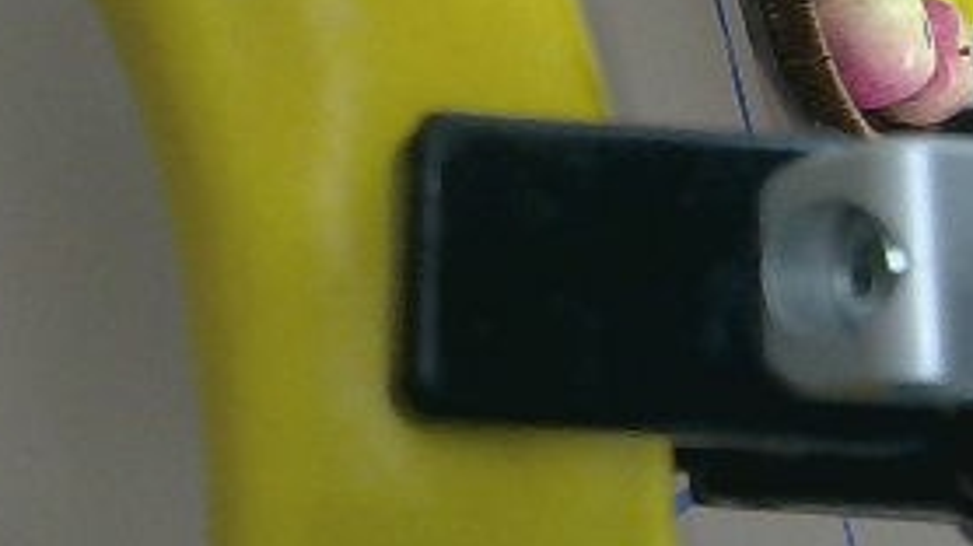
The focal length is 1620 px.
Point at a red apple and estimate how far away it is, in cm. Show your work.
Position in the image: (880, 40)
Opposite edges: (831, 57), (928, 18)
Apparent size = sqrt((928 - 831)^2 + (57 - 18)^2) = 105 px
Actual size: about 6.1 cm
Depth = focal length * actual size / apparent size = 1620 * 6.1 / 105 = 94.1 cm
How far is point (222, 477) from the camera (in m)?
0.13
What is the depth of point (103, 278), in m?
0.51
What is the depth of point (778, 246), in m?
0.11
